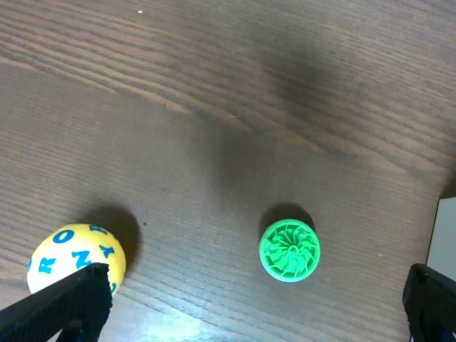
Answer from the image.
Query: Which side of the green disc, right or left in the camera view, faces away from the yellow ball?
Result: right
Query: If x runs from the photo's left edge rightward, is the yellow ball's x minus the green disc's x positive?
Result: no
